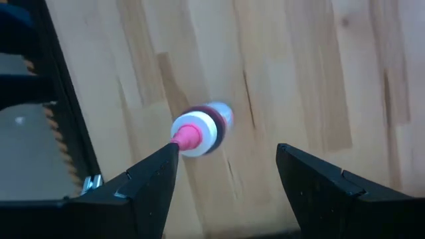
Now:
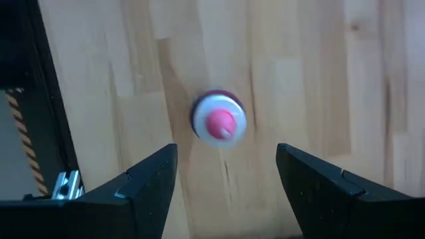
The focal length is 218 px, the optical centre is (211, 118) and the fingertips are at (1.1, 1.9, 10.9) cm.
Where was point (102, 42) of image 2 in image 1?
[110, 60]
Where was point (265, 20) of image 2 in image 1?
[255, 25]
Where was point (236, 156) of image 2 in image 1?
[239, 155]
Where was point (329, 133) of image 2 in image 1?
[327, 128]
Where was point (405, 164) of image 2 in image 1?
[412, 154]
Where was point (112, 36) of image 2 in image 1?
[118, 53]
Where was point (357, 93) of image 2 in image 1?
[354, 88]
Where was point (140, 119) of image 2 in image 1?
[148, 126]
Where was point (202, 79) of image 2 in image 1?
[201, 87]
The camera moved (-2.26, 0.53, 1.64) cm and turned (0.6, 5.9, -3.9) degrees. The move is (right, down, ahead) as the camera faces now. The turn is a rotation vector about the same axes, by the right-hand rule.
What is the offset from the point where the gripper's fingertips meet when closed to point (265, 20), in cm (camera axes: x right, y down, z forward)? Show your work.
Match in image 1: (255, 25)
Lens distortion: small
With the camera's turn undone = (255, 25) rotated by (-0.6, -5.9, 3.9) degrees = (238, 32)
Disparity in x = 238 - 265 = -27 px
Pixels from centre = 238 - 211 = 27 px
Depth = (focal length × move right - pixels from centre × move ahead) / disparity = (218 × (-2.26) - 27 × 1.64) / (-27) = (-492.68 - 44.28) / (-27) = -536.96 / (-27) = 19.9 cm
Right of the camera = (x - centre x) × depth / focal length = (265 - 211) × 19.9 / 218 = 4.9 cm
Down from the camera = (y - centre y) × depth / focal length = (20 - 118) × 19.9 / 218 = -8.9 cm
From the fingertips = (right, down, depth) - fingertips = (4.9, -8.9, 19.9) - (1.1, 1.9, 10.9) = (3.8, -10.8, 9.0) cm
Between the fingers? no
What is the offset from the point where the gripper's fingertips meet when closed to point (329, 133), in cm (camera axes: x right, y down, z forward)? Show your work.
Match in image 1: (327, 128)
Lens distortion: small
With the camera's turn undone = (327, 128) rotated by (-0.6, -5.9, 3.9) degrees = (299, 137)
Disparity in x = 299 - 329 = -30 px
Pixels from centre = 299 - 211 = 88 px
Depth = (focal length × move right - pixels from centre × move ahead) / disparity = (218 × (-2.26) - 88 × 1.64) / (-30) = (-492.68 - 144.32) / (-30) = -637 / (-30) = 21.2 cm
Right of the camera = (x - centre x) × depth / focal length = (329 - 211) × 21.2 / 218 = 11.5 cm
Down from the camera = (y - centre y) × depth / focal length = (133 - 118) × 21.2 / 218 = 1.5 cm
From the fingertips = (right, down, depth) - fingertips = (11.5, 1.5, 21.2) - (1.1, 1.9, 10.9) = (10.4, -0.4, 10.3) cm
Between the fingers? no
